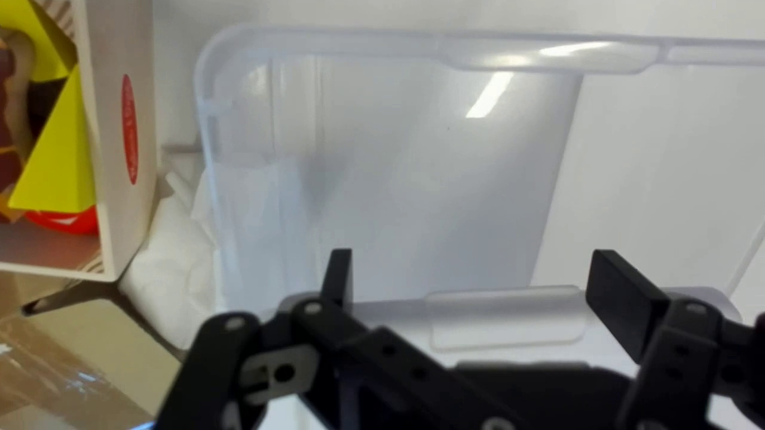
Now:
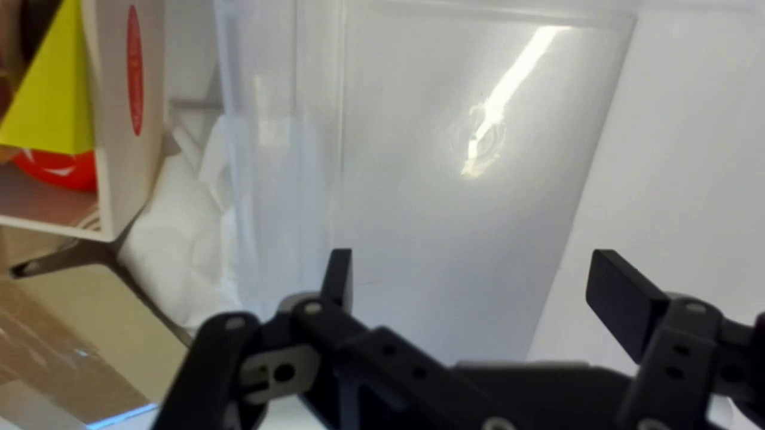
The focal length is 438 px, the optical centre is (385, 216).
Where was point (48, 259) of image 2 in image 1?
[55, 296]
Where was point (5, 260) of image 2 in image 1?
[16, 300]
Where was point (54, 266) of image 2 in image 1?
[61, 302]
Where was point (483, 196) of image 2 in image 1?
[456, 217]
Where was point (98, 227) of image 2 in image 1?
[101, 269]
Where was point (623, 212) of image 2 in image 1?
[586, 226]
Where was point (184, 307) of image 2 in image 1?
[183, 331]
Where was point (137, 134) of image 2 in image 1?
[133, 182]
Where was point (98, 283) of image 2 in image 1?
[102, 315]
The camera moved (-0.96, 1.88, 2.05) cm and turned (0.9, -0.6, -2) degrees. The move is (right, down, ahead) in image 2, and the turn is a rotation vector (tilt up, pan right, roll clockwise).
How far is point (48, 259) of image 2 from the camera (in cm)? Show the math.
Match in image 1: (55, 296)
Lens distortion: small
Without the rotation = (55, 296) rotated by (-0.9, 0.6, 2) degrees = (59, 291)
Parallax in y = 291 - 259 = 32 px
Pixels from centre = 291 - 216 = 75 px
Depth = (focal length × move down - pixels from centre × move ahead) / parallax = (438 × 1.88 - 75 × 2.05) / 32 = (823.44 - 153.75) / 32 = 669.69 / 32 = 20.9 cm
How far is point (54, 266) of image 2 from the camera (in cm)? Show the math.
Match in image 1: (61, 302)
Lens distortion: small
Without the rotation = (61, 302) rotated by (-0.9, 0.6, 2) degrees = (64, 297)
Parallax in y = 297 - 266 = 31 px
Pixels from centre = 297 - 216 = 81 px
Depth = (focal length × move down - pixels from centre × move ahead) / parallax = (438 × 1.88 - 81 × 2.05) / 31 = (823.44 - 166.05) / 31 = 657.39 / 31 = 21.2 cm
